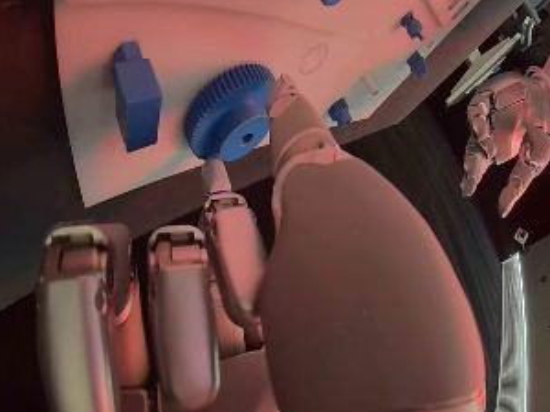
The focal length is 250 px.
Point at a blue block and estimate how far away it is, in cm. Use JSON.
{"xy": [134, 94], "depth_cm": 6.4}
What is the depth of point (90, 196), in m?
0.117
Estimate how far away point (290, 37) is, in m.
0.120
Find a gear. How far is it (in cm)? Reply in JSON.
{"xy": [230, 112], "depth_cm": 12.4}
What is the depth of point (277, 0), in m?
0.082
